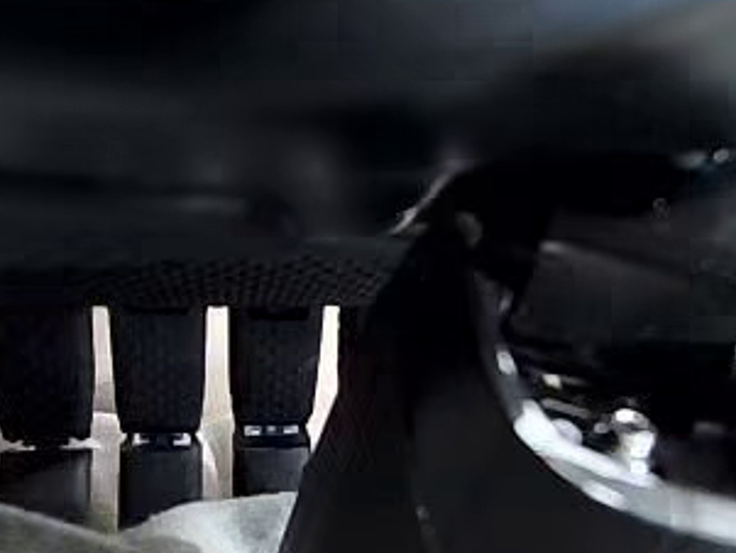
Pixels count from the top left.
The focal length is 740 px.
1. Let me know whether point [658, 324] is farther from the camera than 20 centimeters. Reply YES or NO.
NO
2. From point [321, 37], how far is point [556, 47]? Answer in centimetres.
2.1 centimeters
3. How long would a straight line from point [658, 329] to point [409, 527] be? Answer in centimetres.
3.3 centimeters
